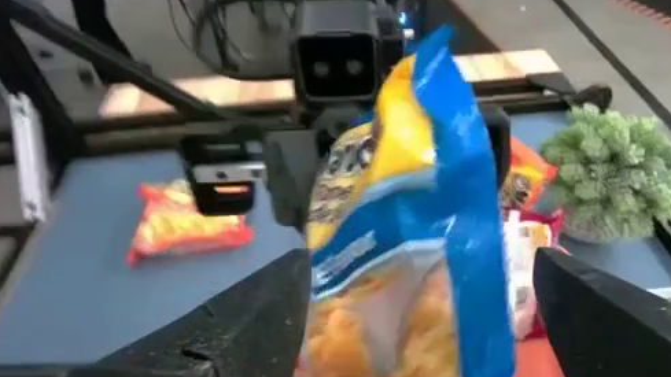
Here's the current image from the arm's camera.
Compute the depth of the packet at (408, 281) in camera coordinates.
0.11 m.
